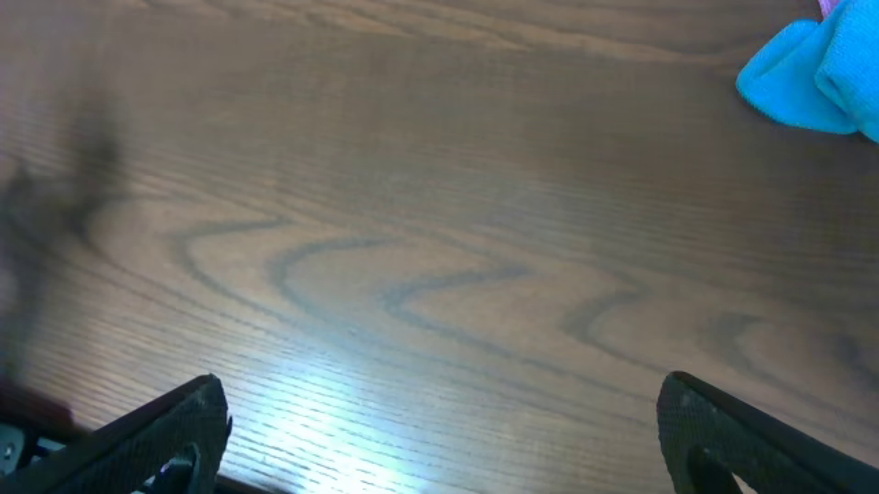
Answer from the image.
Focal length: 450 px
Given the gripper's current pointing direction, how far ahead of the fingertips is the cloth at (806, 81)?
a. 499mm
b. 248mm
b. 248mm
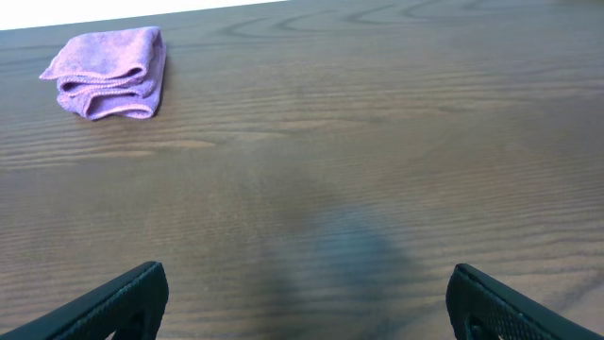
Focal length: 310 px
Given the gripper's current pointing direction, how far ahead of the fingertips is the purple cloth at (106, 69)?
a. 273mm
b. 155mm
a. 273mm
